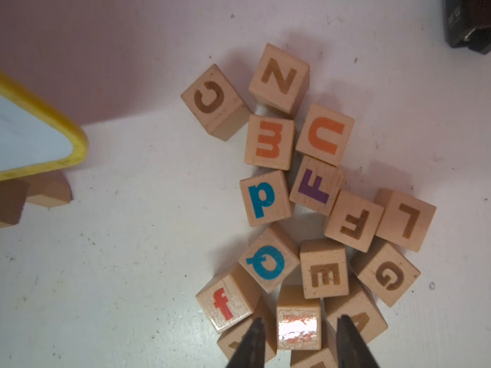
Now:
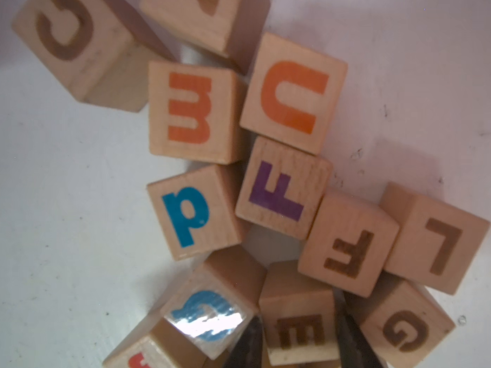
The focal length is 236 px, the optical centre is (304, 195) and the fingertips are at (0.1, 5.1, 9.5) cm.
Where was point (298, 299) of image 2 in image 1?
[324, 253]
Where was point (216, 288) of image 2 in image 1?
[275, 244]
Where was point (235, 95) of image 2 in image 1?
[293, 133]
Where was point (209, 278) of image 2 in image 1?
[271, 238]
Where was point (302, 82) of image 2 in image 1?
[331, 128]
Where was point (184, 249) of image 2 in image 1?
[257, 219]
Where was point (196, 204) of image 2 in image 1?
[268, 192]
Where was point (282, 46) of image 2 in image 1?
[320, 110]
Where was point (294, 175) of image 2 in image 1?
[324, 177]
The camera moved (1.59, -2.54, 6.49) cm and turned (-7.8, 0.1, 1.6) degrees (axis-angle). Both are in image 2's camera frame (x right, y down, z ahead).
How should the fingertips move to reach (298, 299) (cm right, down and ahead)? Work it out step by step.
Same point in image 1: (324, 253)
Lens distortion: small
With the camera's turn undone = (324, 253) rotated by (7.8, -0.1, -1.6) degrees = (324, 219)
Parallax in y = 219 − 299 = -80 px
Pixels from centre = 219 − 195 = 24 px
Depth = (focal length × move down − pixels from centre × move ahead) ÷ parallax = (236 × (-2.54) − 24 × 6.49) ÷ (-80) = (-599.44 − 155.76) ÷ (-80) = -755.2 ÷ (-80) = 9.4 cm
Right of the camera ≈ -0.3 cm
Down from the camera ≈ 3.9 cm
Offset = (right, down, depth) − fingertips = (-0.3, 3.9, 9.4) − (0.1, 5.1, 9.5) = (-0.4, -1.2, -0.1) cm
Between the fingers? maybe
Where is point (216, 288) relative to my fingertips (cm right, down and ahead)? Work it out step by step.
Same point in image 1: (275, 244)
Lens distortion: small
With the camera's turn undone = (275, 244) rotated by (7.8, -0.1, -1.6) degrees = (276, 212)
Parallax in y = 212 − 288 = -76 px
Pixels from centre = 212 − 195 = 17 px
Depth = (focal length × move down − pixels from centre × move ahead) ÷ parallax = (236 × (-2.54) − 17 × 6.49) ÷ (-76) = (-599.44 − 110.33) ÷ (-76) = -709.77 ÷ (-76) = 9.3 cm
Right of the camera ≈ -3.5 cm
Down from the camera ≈ 3.4 cm
Offset = (right, down, depth) − fingertips = (-3.5, 3.4, 9.3) − (0.1, 5.1, 9.5) = (-3.6, -1.7, -0.2) cm
Between the fingers? maybe
